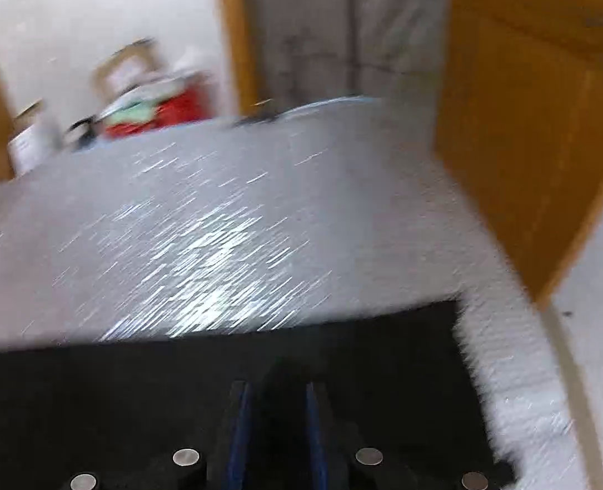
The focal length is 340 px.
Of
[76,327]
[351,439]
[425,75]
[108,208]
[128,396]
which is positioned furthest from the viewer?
[425,75]

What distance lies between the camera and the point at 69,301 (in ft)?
0.660

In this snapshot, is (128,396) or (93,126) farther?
(93,126)

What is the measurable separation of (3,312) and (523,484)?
367 millimetres

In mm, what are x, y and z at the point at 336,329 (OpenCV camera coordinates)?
(19, 44, 177)

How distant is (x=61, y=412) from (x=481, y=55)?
1266 millimetres

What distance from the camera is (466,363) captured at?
15.8cm

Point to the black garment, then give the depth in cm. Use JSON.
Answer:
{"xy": [88, 409], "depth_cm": 14.4}

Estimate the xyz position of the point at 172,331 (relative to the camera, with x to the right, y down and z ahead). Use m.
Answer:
(-0.073, 0.047, 0.180)

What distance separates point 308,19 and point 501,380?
1407mm

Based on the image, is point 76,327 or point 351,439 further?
point 76,327

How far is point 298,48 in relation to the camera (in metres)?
1.245

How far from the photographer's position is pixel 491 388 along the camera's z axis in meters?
0.146

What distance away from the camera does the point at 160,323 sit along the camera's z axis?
7.27 inches

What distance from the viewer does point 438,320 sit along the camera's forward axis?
177 millimetres

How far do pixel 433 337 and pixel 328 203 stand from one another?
0.127 m

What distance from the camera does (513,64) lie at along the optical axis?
707mm

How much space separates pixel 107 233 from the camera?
0.251m
